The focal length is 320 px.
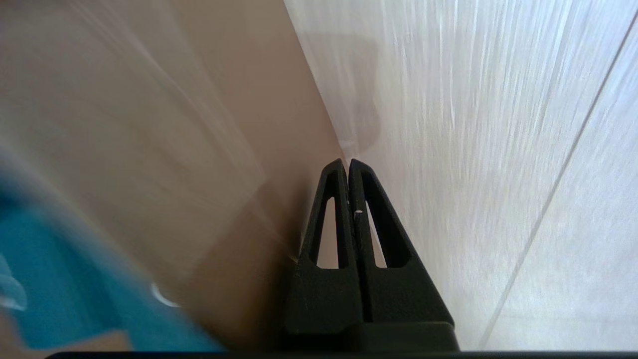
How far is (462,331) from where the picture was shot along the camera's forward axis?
297 mm

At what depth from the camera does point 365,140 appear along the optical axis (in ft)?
0.587

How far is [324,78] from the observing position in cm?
15.9
